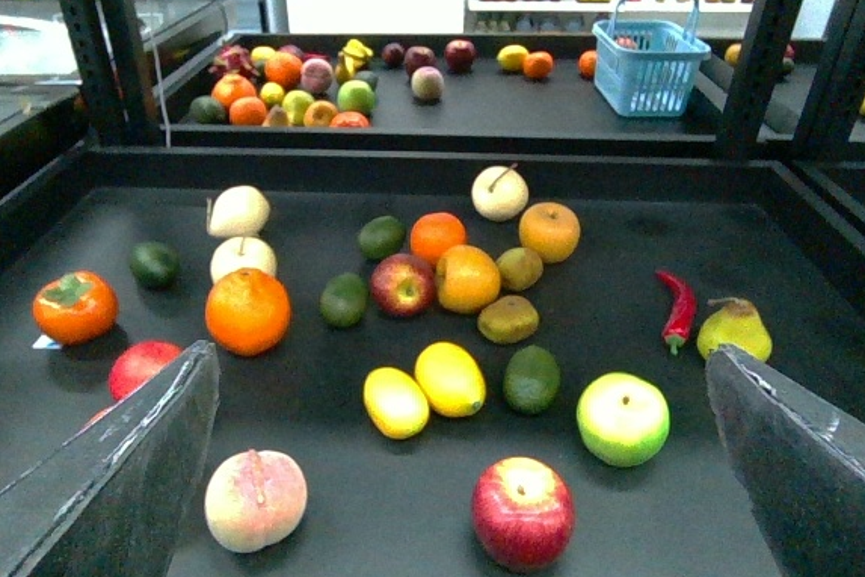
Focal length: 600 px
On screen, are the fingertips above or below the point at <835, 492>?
above

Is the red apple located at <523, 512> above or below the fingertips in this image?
below

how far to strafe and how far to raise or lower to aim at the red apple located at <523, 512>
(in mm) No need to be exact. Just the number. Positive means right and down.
[+81, +358]

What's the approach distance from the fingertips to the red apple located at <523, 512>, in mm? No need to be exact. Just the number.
221

